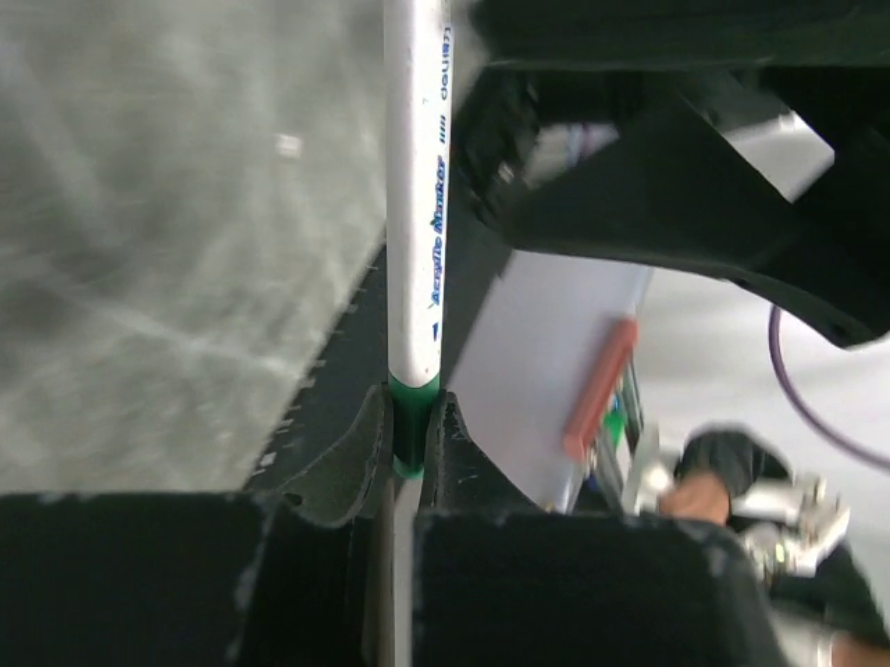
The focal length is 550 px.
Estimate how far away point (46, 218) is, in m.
0.15
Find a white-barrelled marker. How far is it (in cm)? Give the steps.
Position in the image: (415, 209)
Opposite edges: (387, 239), (444, 239)
Apparent size = 444 - 387 = 57 px
Physical size: about 1.2 cm
Distance = focal length * physical size / apparent size = 550 * 1.2 / 57 = 11.6 cm
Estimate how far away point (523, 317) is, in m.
0.45
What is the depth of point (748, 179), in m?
0.17
